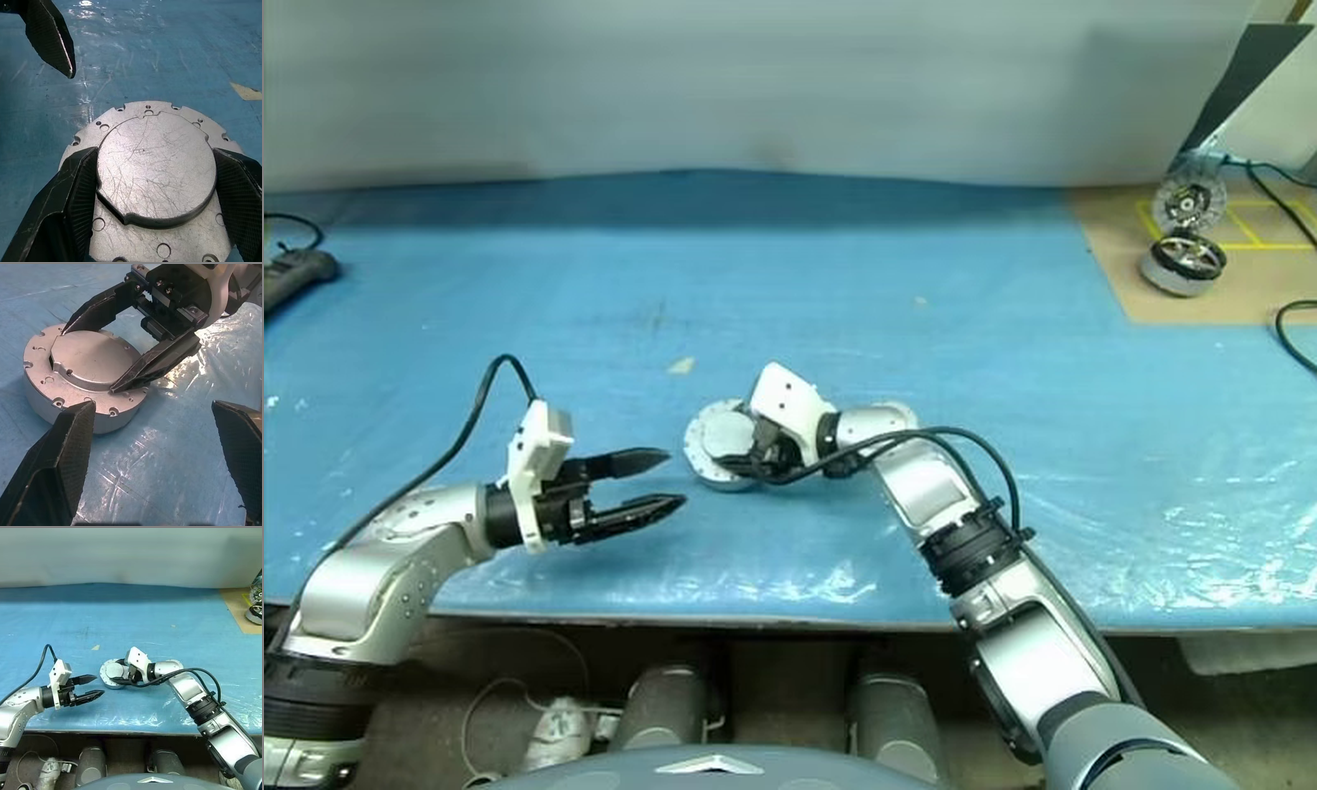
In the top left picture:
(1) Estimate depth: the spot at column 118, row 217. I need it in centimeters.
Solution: The camera is 8.3 cm from the spot at column 118, row 217.
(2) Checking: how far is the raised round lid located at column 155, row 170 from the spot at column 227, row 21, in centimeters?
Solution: That's roughly 30.1 cm.
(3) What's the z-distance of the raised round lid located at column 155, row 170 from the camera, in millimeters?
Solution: Around 93 mm.
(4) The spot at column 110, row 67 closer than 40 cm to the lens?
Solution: yes
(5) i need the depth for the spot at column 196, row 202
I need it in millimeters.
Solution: Somewhere near 84 mm.
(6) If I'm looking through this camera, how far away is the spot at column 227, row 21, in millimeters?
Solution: Roughly 304 mm.
